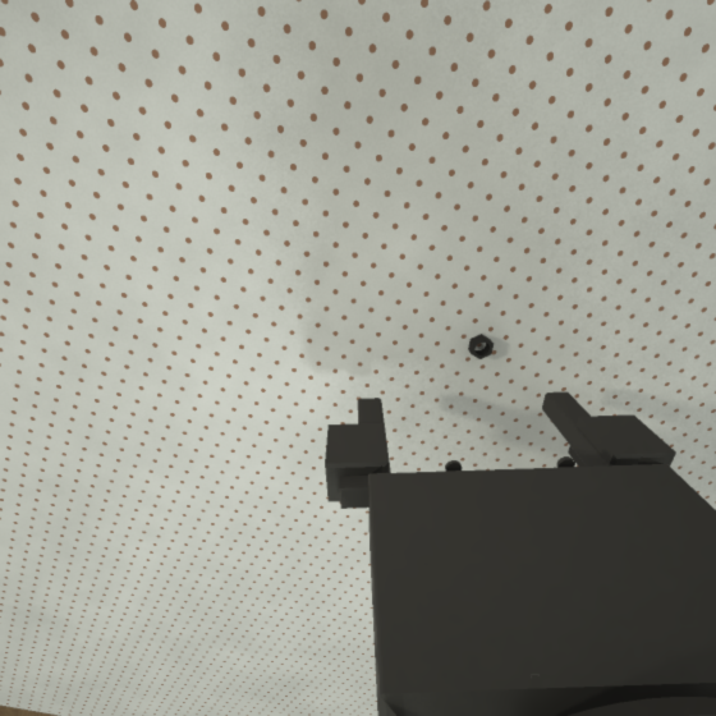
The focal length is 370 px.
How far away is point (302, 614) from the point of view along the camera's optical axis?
27.6cm

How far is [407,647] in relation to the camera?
0.07m

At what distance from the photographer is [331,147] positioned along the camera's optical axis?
0.442ft

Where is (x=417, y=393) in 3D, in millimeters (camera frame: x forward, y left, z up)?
(185, -30, -18)

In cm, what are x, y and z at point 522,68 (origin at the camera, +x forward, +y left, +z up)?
(12.5, -5.5, 9.8)

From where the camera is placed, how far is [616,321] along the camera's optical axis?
16.9cm

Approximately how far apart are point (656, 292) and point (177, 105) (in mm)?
206

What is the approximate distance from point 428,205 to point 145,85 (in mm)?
107

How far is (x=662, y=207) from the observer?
0.480 feet

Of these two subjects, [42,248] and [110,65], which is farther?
[42,248]

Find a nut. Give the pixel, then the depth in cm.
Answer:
(483, 350), 17.2 cm

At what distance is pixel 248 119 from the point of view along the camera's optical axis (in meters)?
0.13

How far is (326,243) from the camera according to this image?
0.15 meters

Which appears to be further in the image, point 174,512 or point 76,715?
point 76,715

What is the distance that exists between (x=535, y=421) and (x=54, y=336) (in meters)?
0.24

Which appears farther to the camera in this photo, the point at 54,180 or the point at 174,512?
the point at 174,512

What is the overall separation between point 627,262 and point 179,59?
0.19 metres

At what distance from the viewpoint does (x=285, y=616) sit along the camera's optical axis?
0.28 metres
